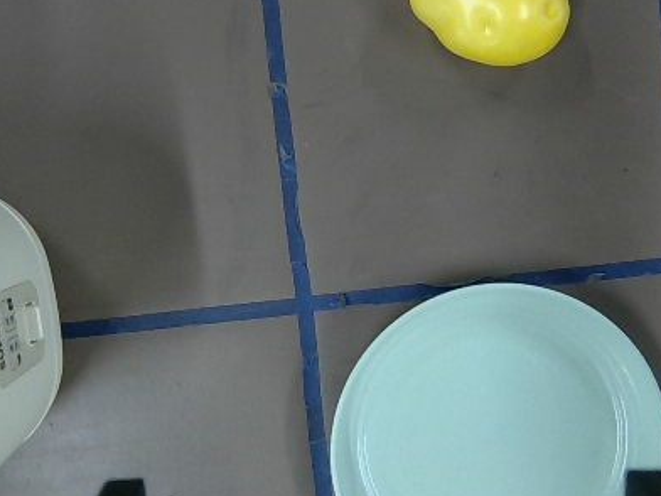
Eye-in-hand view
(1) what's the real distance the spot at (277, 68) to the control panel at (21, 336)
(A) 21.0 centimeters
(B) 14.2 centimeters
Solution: A
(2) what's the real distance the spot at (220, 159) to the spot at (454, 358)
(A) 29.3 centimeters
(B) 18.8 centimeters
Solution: B
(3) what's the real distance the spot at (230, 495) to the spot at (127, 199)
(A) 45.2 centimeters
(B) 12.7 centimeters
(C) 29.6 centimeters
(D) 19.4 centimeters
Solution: D
